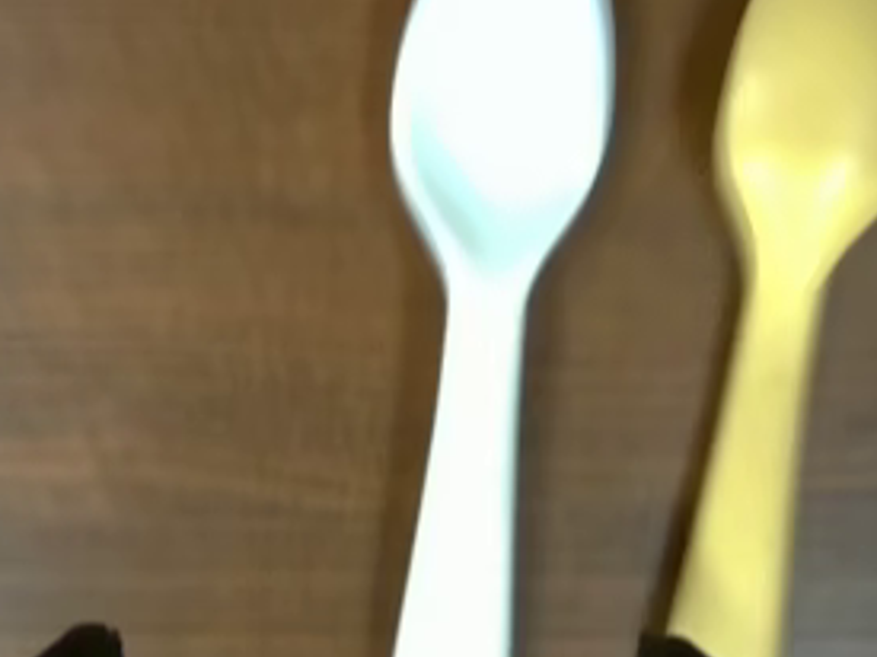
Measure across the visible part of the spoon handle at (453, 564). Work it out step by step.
Physical size ≈ 1.7 cm
Endpoints: (414, 561), (512, 570)
Size in pixels = √((512 − 414)² + (570 − 561)²) = 98 px
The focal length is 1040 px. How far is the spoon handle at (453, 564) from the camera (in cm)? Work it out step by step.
Depth = focal length × physical size ÷ size in pixels = 1040 × 1.7 ÷ 98 = 18.0 cm
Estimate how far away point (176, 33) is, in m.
0.162
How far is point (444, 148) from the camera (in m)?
0.157
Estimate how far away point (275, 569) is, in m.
0.179
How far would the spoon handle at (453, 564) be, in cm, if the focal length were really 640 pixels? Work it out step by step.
Depth = focal length × physical size ÷ size in pixels = 640 × 1.7 ÷ 98 = 11.1 cm
